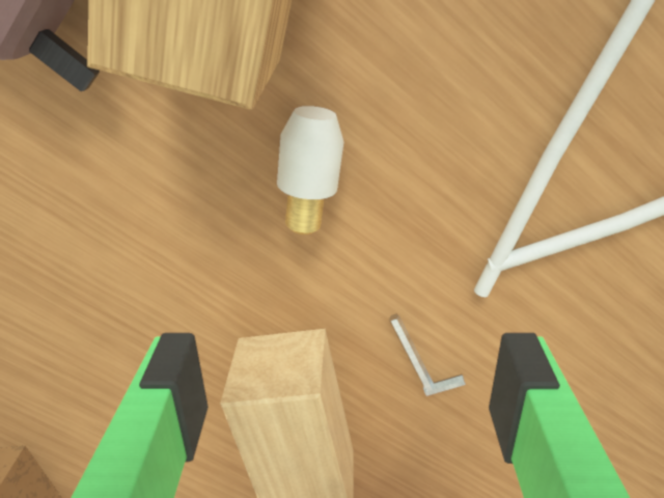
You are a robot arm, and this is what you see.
1. camera to the plug at (x=309, y=165) distance pls
Measure in centimetres.
The image puts the plug at (x=309, y=165) at a depth of 14.1 centimetres.
2. What's the depth to the block at (x=289, y=416)? Measure in centimetres.
The estimated depth of the block at (x=289, y=416) from the camera is 16.8 centimetres.
3. For the hex key at (x=419, y=363) and the spot at (x=103, y=178), how much farther from the camera is the first? Measure in centimetres.
The depth gap between the spot at (x=103, y=178) and the farther hex key at (x=419, y=363) is 2.9 centimetres.
4. The spot at (x=597, y=254) and the spot at (x=29, y=0): which of them is farther from the lens?
Comparing how far the spot at (x=597, y=254) and the spot at (x=29, y=0) are from the camera, the farther is the spot at (x=597, y=254).
5. When you look at this picture and think about how far things are from the camera, which would you say is nearer, the spot at (x=303, y=483) or the spot at (x=478, y=125)?
In the depth comparison of the spot at (x=303, y=483) and the spot at (x=478, y=125), the closer one is the spot at (x=478, y=125).
6. From this vantage point, how far off is the spot at (x=614, y=442)? Measure in centimetres.
The depth at the spot at (x=614, y=442) is 21.5 centimetres.
7. Checking: how far is the spot at (x=490, y=84) from my camera right now? Measure in centimetres.
In this image, the depth of the spot at (x=490, y=84) is roughly 14.5 centimetres.
